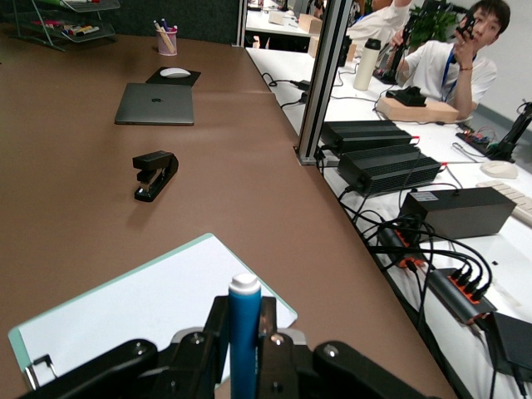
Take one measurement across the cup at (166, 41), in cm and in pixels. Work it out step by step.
Actual size ≈ 9.5 cm
Edge pixels: (166, 32), (166, 55)
Size in pixels = 55 − 32 = 23 px
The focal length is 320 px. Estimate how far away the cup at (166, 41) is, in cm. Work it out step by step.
Distance from the camera = focal length × actual size ÷ size in pixels = 320 × 9.5 ÷ 23 = 132.2 cm
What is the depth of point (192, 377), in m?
0.091
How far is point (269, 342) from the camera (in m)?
0.117
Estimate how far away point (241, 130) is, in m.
0.938
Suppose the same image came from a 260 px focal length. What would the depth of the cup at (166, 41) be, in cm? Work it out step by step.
Distance from the camera = focal length × actual size ÷ size in pixels = 260 × 9.5 ÷ 23 = 107.4 cm
